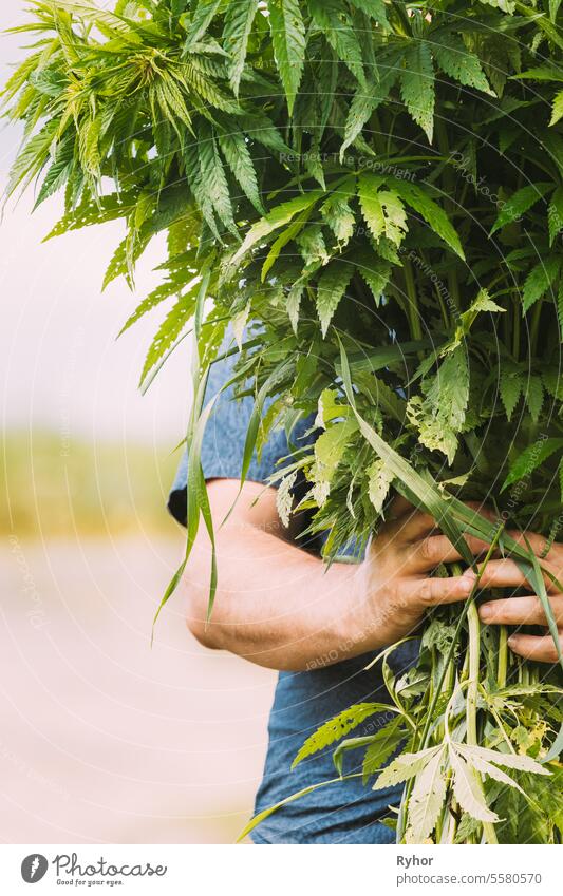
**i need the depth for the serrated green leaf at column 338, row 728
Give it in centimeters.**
112.0 cm

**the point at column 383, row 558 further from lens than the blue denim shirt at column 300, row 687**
no

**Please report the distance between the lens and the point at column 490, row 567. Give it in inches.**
43.2 in

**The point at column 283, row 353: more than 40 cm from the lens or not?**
yes

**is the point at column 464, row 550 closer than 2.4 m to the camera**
yes

